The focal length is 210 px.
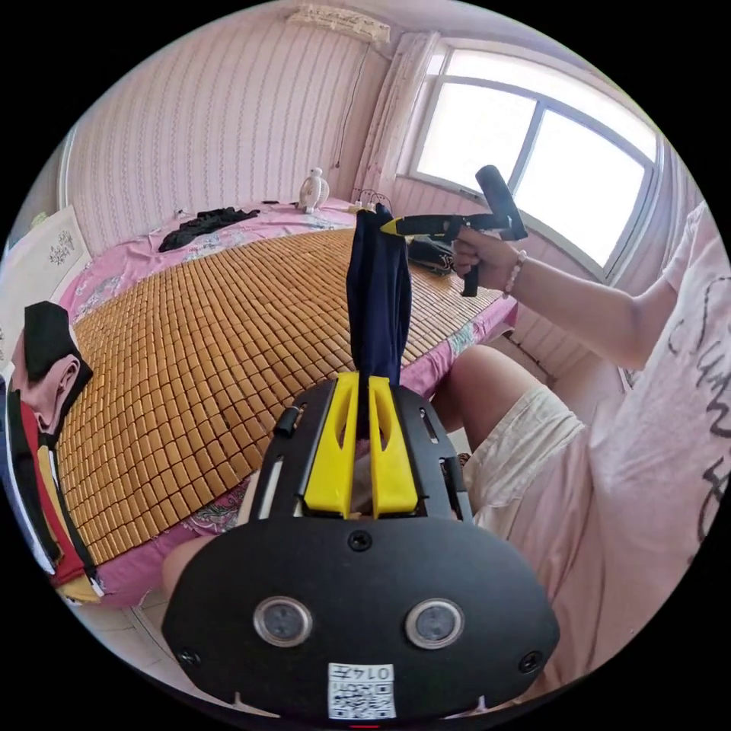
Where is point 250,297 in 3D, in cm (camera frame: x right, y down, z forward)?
(-36.7, -23.9, 59.5)

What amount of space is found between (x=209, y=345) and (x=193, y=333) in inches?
3.39

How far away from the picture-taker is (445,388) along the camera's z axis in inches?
24.98

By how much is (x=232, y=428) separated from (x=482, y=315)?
0.956 meters

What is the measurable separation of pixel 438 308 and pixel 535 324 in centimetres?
169.3

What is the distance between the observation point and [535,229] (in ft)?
4.236

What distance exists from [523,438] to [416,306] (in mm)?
562

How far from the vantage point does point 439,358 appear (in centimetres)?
61.4

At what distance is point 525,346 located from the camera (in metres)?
1.904

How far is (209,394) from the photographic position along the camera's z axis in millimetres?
380

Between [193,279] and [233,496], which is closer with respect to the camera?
[233,496]

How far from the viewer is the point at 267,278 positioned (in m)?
0.678

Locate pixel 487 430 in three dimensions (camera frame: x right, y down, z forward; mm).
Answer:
(260, 123, 412)

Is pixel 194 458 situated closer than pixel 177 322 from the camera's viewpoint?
Yes

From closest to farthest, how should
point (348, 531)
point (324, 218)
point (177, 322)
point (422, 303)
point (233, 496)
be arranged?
point (348, 531), point (233, 496), point (177, 322), point (422, 303), point (324, 218)

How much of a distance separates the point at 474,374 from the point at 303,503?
0.544 m

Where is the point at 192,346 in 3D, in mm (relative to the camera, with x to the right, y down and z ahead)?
(-442, -67, 437)

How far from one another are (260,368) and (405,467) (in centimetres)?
45.6

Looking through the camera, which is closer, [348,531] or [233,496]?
[348,531]

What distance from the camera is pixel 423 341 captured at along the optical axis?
62.0 centimetres

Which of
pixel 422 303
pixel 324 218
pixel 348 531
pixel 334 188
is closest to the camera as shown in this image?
pixel 348 531

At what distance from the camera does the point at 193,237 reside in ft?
2.806

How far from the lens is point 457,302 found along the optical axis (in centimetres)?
84.2
